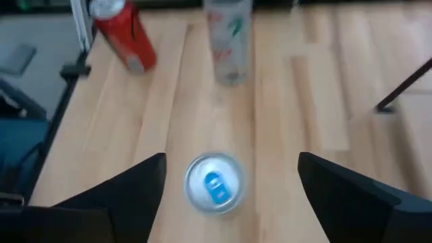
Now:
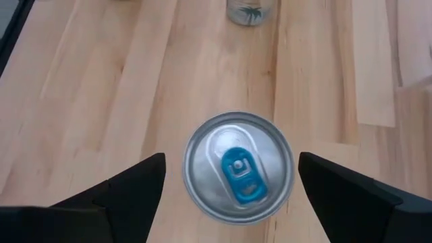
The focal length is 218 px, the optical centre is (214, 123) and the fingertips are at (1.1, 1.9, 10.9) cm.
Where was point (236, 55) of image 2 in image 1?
[224, 107]
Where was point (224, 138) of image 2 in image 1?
[207, 166]
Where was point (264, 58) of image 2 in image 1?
[245, 107]
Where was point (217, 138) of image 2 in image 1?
[202, 167]
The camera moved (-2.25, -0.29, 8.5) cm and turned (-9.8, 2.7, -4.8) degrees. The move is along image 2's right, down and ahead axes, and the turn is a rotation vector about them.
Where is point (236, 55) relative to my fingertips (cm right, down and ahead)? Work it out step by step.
Same point in image 1: (224, 107)
Lens distortion: small
Corrected for the turn = (224, 107) rotated by (9.8, -2.7, 4.8) degrees = (217, 69)
Parallax in x = 217 - 236 = -19 px
Pixels from centre = 217 - 214 = 3 px
Depth = (focal length * move right - pixels from centre * move ahead) / parallax = (218 * (-2.25) - 3 * 8.5) / (-19) = (-490.5 - 25.5) / (-19) = -516 / (-19) = 27.2 cm
Right of the camera = (x - centre x) * depth / focal length = (236 - 214) * 27.2 / 218 = 2.7 cm
Down from the camera = (y - centre y) * depth / focal length = (55 - 123) * 27.2 / 218 = -8.5 cm
From the fingertips = (right, down, depth) - fingertips = (2.7, -8.5, 27.2) - (1.1, 1.9, 10.9) = (1.6, -10.4, 16.3) cm
Is that point where the fingertips would close? no
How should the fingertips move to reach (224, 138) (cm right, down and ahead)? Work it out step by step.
Same point in image 1: (207, 166)
Lens distortion: small
Corrected for the turn = (207, 166) rotated by (9.8, -2.7, 4.8) degrees = (195, 127)
Parallax in x = 195 - 224 = -29 px
Pixels from centre = 195 - 214 = -19 px
Depth = (focal length * move right - pixels from centre * move ahead) / parallax = (218 * (-2.25) - (-19) * 8.5) / (-29) = (-490.5 - (-161.5)) / (-29) = -329 / (-29) = 11.3 cm
Right of the camera = (x - centre x) * depth / focal length = (224 - 214) * 11.3 / 218 = 0.5 cm
Down from the camera = (y - centre y) * depth / focal length = (138 - 123) * 11.3 / 218 = 0.8 cm
From the fingertips = (right, down, depth) - fingertips = (0.5, 0.8, 11.3) - (1.1, 1.9, 10.9) = (-0.6, -1.1, 0.4) cm
Is that point where the fingertips would close? maybe
